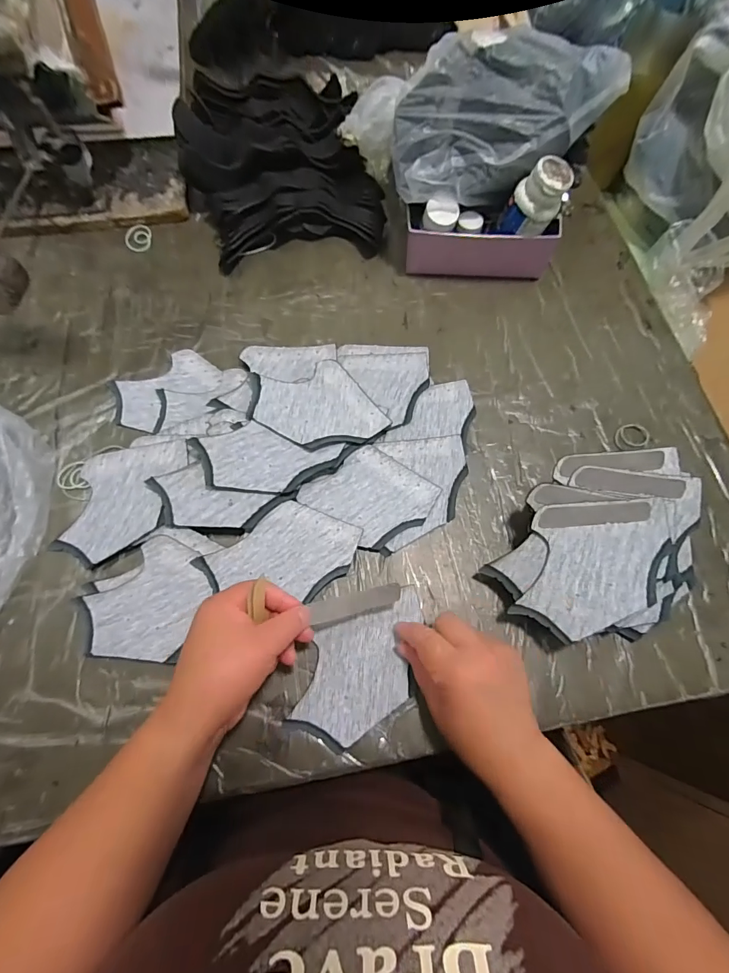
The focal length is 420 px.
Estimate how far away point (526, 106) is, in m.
0.374
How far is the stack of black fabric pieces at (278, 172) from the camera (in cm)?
53.7
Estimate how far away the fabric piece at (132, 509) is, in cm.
40.4
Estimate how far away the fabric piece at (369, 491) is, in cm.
41.1
